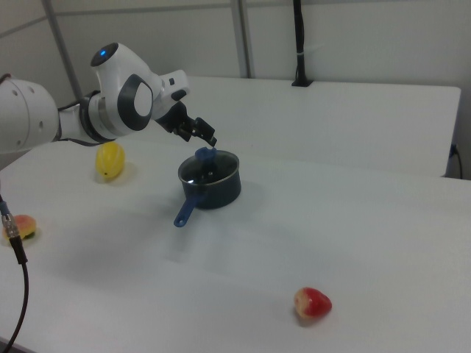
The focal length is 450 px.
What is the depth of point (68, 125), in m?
0.866
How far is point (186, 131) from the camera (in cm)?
106.1
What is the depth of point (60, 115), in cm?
85.2
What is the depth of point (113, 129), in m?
0.873
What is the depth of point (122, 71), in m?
0.871
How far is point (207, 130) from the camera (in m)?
1.069
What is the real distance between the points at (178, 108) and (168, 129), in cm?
5.7
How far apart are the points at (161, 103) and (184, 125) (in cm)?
9.9
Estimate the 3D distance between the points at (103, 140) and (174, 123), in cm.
17.5
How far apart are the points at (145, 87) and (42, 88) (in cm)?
24.0
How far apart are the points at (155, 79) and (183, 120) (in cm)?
12.3
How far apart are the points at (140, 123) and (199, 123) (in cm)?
18.6
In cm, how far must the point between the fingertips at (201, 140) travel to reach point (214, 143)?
5.7
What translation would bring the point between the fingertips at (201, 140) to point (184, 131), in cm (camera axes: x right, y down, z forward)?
-3.4, -1.6, -8.1
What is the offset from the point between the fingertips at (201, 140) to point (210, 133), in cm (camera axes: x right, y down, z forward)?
2.9, -1.1, -8.4
